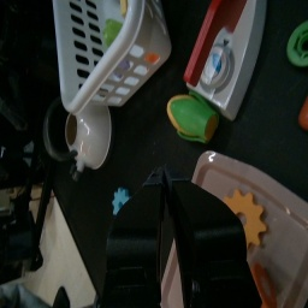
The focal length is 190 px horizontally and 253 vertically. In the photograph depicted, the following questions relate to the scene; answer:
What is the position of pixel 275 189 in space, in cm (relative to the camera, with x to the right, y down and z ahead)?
(13.2, 3.0, 20.5)

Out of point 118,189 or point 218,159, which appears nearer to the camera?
point 218,159

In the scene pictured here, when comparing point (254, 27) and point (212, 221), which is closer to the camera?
point (212, 221)

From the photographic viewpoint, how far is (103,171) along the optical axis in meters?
0.432

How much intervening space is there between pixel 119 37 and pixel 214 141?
6.37 inches

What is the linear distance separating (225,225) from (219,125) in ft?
0.673

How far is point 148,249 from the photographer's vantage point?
7.0 centimetres

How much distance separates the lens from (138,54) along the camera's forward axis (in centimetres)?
28.3

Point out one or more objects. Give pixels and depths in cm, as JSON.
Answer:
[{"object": "yellow gear", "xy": [247, 214], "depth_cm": 22.4}]

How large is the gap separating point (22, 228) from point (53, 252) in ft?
4.753

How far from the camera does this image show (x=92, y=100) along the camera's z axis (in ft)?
1.078

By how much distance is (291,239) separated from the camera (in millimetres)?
201

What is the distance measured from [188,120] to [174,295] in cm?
20.3

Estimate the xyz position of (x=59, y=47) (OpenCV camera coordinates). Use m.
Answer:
(-0.178, -0.147, 0.348)

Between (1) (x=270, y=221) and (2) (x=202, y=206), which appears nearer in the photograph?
(2) (x=202, y=206)

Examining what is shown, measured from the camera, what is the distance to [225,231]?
7.2cm

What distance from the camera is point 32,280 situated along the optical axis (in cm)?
220.8

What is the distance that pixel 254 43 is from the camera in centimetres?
22.3
